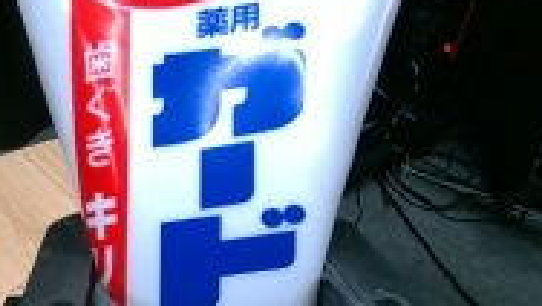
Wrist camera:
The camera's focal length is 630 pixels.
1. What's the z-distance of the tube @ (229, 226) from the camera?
78 mm
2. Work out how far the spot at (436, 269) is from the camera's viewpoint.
1647 mm
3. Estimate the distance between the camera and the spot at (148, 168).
74 mm
